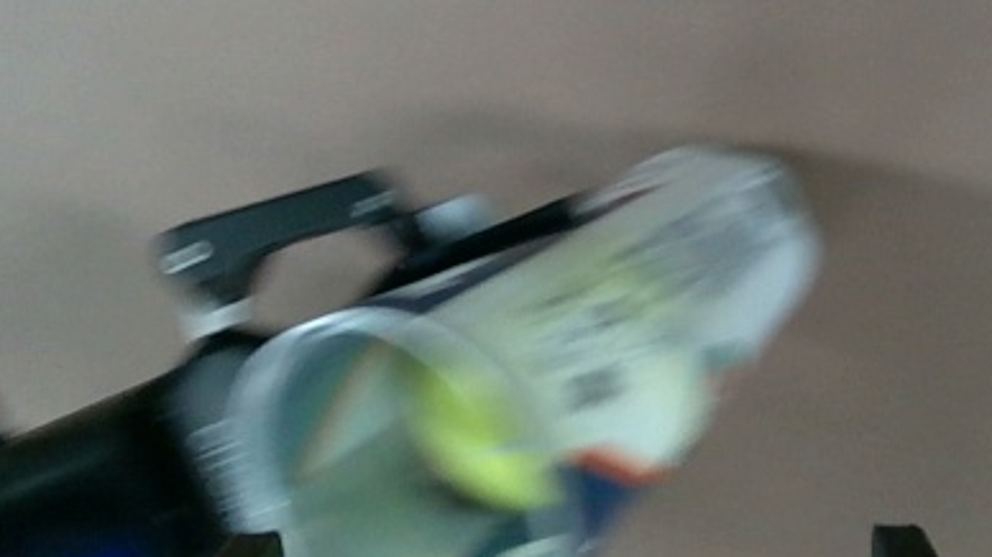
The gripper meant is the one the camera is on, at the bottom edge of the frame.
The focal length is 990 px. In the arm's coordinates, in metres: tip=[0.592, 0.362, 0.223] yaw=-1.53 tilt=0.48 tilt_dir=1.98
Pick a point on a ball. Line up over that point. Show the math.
Ball: pixel (492, 440)
Spot straight below the gripper: (878, 192)
Error right in the image ~ -0.042 m
Error up in the image ~ -0.010 m
Image right, in the arm's axes = (cos(yaw), sin(yaw)) = (cos(-1.53), sin(-1.53)) = (0.041, -0.999)
Image up, in the arm's axes = (-sin(yaw), cos(yaw)) = (0.999, 0.041)
Move = error right * image right + error up * image up = -0.042 * (0.041, -0.999) + (-0.010) * (0.999, 0.041) = (-0.012, 0.042) m
Goal = tip + move = (0.592, 0.362) + (-0.012, 0.042) = (0.580, 0.404) m
Length of the move = sqrt((-0.012)**2 + 0.042**2) = 0.044 m
Already lined up (within 0.02 m)? 0.044 >= 0.02, so no
